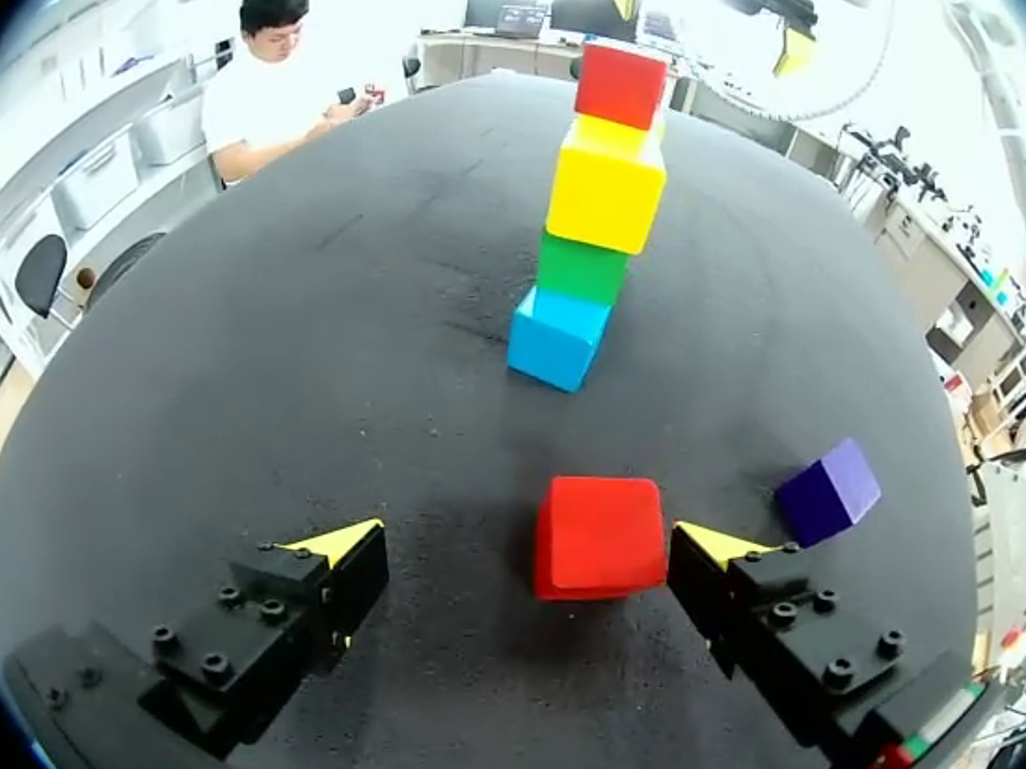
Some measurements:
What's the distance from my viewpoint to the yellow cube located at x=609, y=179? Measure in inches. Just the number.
3.8
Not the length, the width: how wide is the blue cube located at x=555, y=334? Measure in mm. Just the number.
31
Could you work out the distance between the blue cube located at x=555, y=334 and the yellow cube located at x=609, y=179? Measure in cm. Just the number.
5.7
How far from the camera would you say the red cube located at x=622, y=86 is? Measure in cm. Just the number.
10.8
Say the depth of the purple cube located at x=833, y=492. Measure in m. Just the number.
0.108
